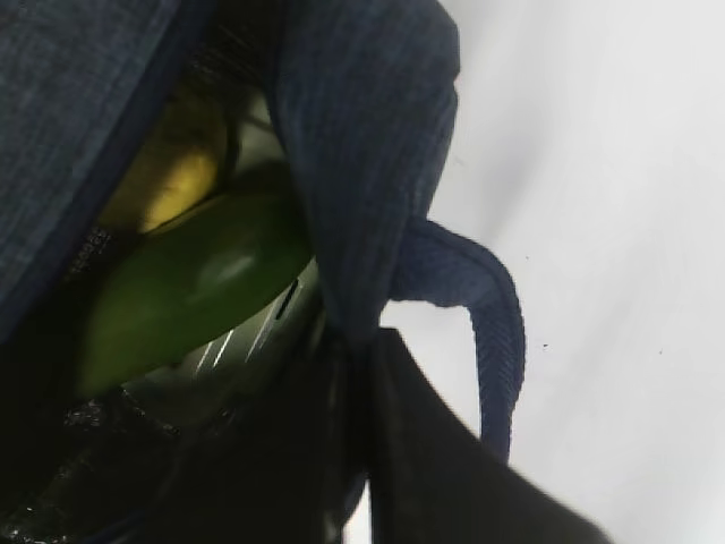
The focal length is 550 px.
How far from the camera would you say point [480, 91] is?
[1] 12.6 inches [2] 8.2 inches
[1]

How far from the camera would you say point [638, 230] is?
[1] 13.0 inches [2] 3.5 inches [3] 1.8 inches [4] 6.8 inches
[1]

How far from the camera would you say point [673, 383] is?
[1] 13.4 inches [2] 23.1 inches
[1]

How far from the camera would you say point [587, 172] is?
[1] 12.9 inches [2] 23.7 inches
[1]

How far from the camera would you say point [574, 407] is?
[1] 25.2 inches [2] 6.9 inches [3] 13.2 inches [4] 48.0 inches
[3]

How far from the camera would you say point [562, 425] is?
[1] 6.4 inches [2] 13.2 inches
[2]

